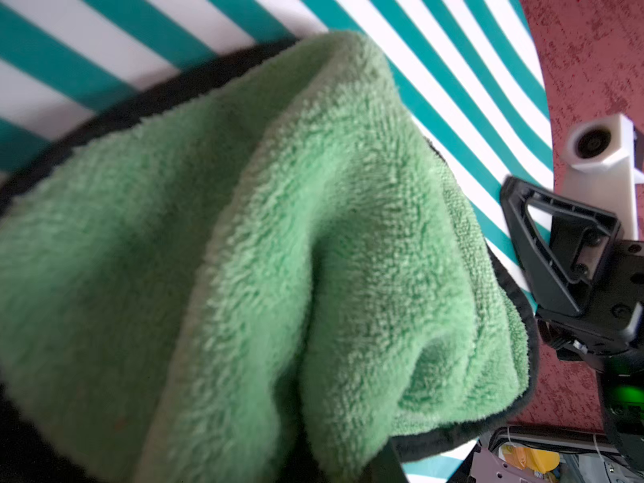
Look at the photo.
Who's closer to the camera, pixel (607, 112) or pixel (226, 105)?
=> pixel (226, 105)
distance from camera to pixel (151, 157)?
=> roughly 6.6 centimeters
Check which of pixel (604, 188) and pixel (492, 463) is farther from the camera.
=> pixel (492, 463)
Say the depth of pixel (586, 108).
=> roughly 39.9 centimeters
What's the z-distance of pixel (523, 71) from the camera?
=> roughly 13.5 centimeters
